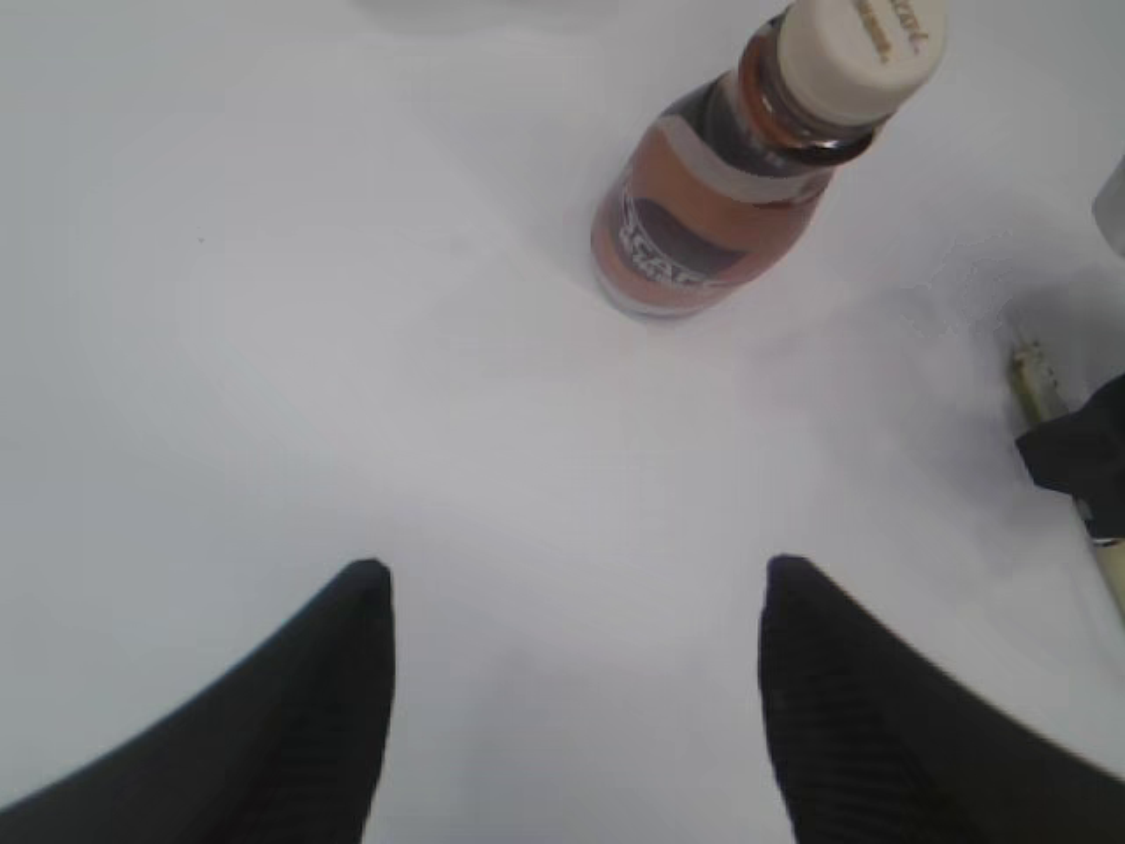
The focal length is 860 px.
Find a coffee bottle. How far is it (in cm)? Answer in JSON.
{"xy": [749, 169], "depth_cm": 21.3}
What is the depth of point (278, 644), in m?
0.09
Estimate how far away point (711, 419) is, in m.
0.32
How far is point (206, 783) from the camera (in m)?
0.07
